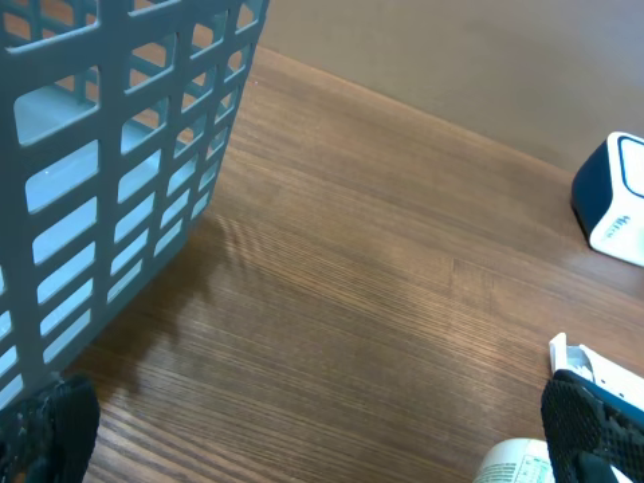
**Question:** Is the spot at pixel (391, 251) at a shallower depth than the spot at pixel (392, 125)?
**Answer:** yes

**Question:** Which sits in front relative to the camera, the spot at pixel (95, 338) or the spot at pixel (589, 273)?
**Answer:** the spot at pixel (95, 338)

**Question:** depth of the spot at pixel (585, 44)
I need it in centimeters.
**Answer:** 49.5 cm

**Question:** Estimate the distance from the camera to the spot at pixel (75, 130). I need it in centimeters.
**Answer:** 11.6 cm

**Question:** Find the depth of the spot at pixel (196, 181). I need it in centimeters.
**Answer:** 23.1 cm

